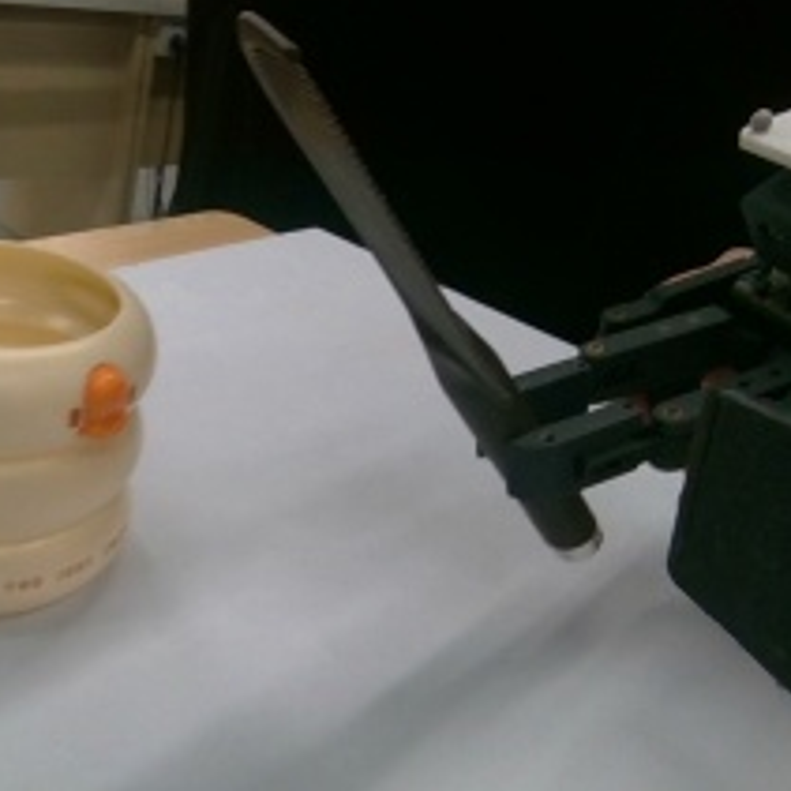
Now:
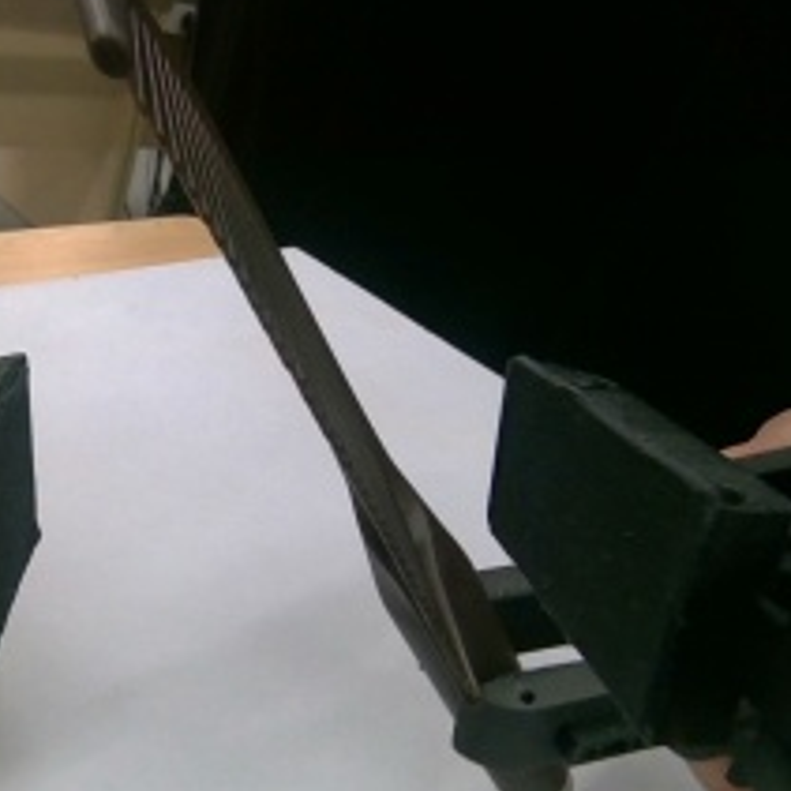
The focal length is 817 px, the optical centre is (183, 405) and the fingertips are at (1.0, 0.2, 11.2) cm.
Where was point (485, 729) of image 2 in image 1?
[521, 468]
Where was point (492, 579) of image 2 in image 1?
[521, 380]
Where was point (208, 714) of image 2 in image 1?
[308, 547]
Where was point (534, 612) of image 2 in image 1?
[551, 395]
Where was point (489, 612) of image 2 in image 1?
[519, 398]
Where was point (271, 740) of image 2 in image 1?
[362, 558]
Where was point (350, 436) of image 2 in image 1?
[415, 288]
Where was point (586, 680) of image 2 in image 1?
[592, 420]
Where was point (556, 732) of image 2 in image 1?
[573, 462]
